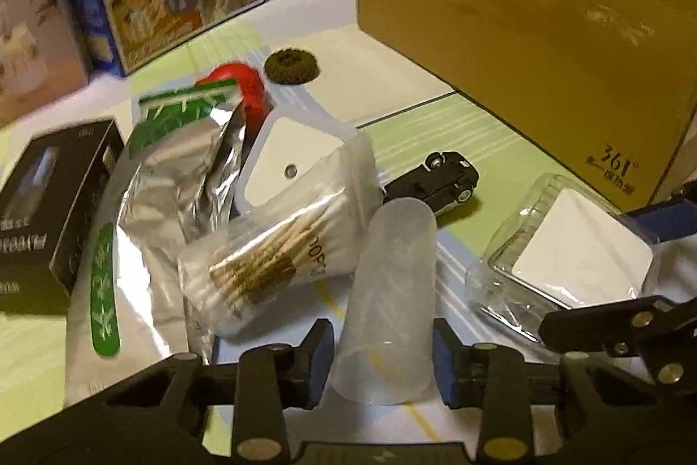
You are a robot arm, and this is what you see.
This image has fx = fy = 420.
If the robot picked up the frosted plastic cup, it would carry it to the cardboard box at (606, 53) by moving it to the right in the frame.
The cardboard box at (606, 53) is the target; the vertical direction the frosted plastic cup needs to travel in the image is up.
